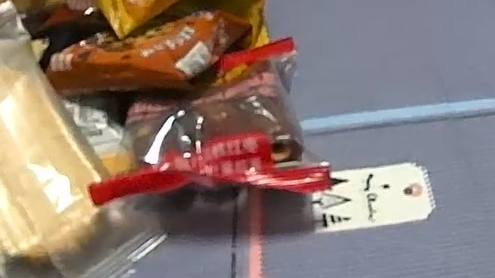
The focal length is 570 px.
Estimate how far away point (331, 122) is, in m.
0.232
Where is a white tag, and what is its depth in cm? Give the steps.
Position in the image: (373, 195)
Edges: (312, 204), (430, 189)
Apparent size = sqrt((430 - 312)^2 + (204 - 189)^2) = 119 px
Physical size ≈ 4.3 cm
Distance from the camera = focal length * physical size / apparent size = 570 * 4.3 / 119 = 20.6 cm
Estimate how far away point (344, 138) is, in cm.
22.4
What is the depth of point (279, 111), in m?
0.198
